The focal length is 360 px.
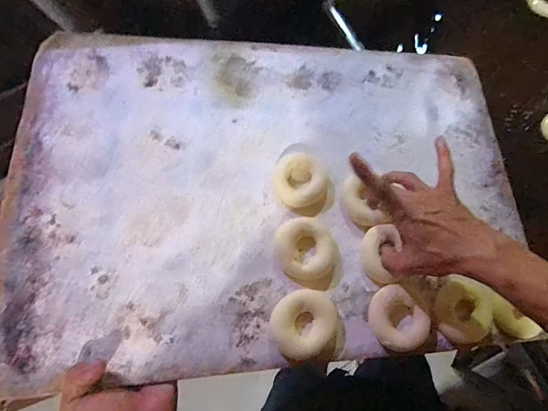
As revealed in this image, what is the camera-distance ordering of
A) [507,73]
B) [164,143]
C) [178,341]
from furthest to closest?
[507,73], [164,143], [178,341]

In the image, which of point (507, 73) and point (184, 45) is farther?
point (507, 73)

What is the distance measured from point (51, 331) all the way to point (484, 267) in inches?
16.26

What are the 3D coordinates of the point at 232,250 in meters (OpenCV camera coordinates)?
(-0.044, 0.050, 0.407)

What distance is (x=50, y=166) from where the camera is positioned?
0.432 metres

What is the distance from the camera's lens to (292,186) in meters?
0.437

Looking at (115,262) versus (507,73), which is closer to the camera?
(115,262)

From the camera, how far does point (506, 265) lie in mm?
296

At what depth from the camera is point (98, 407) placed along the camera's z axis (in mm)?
341

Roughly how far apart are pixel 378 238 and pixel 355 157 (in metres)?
0.115

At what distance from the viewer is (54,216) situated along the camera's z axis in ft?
1.345

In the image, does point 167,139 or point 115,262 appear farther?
point 167,139

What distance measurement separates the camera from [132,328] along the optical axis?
0.374 m

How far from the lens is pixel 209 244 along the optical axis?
0.408 meters

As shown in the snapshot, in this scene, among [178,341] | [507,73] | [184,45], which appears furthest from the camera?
[507,73]

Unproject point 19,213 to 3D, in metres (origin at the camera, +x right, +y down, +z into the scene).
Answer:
(-0.263, 0.009, 0.408)

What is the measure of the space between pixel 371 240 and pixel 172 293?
0.227m

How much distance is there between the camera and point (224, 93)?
484 millimetres

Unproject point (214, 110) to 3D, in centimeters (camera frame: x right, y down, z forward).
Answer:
(-7.4, -12.2, 47.3)

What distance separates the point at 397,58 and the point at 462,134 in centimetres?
15.1

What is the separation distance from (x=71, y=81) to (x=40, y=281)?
0.241 metres

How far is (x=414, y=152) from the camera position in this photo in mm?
470

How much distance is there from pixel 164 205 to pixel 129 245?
55 mm
